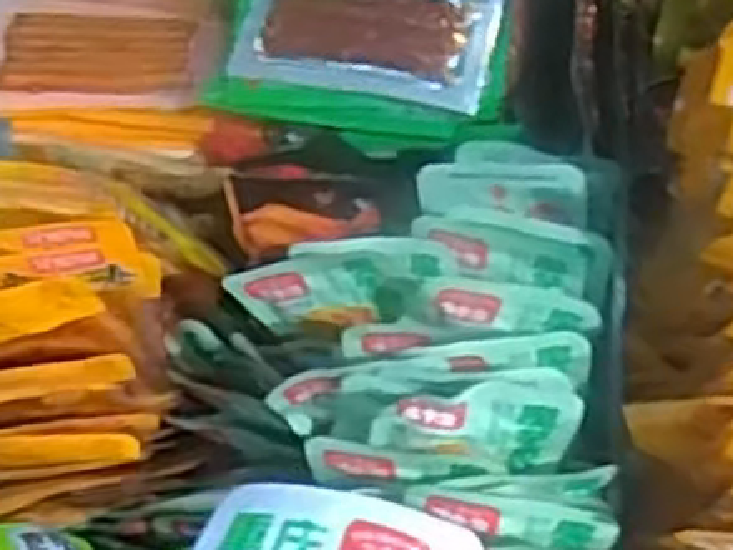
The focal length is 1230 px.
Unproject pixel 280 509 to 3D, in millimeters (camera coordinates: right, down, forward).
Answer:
(-27, 72, 383)

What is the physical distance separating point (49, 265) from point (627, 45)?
26.5 centimetres

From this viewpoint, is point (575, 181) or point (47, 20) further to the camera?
point (47, 20)

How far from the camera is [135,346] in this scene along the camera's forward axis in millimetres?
525

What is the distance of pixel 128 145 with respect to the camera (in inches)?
22.88

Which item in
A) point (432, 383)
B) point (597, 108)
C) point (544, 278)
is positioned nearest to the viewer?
point (432, 383)

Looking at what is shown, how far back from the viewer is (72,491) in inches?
19.10

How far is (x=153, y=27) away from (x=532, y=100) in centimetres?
18.6

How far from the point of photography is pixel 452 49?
21.15 inches

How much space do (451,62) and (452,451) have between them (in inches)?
7.38

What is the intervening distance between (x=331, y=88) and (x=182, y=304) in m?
0.124

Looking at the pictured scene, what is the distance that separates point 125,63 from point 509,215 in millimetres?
206

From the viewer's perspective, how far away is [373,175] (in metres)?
0.552

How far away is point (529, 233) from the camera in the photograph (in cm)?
48.6

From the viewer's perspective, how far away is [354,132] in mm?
544

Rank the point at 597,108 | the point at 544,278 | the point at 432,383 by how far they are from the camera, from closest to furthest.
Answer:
the point at 432,383 < the point at 544,278 < the point at 597,108

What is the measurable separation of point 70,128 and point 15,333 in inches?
5.41

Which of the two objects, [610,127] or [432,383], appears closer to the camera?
[432,383]

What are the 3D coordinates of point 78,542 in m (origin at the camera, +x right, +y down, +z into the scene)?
(-0.105, 0.098, 0.457)

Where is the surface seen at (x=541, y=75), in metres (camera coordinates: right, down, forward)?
(0.081, -0.093, 0.570)

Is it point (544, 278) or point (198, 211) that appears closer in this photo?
point (544, 278)

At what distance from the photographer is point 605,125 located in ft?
1.771

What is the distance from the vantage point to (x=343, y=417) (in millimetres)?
456
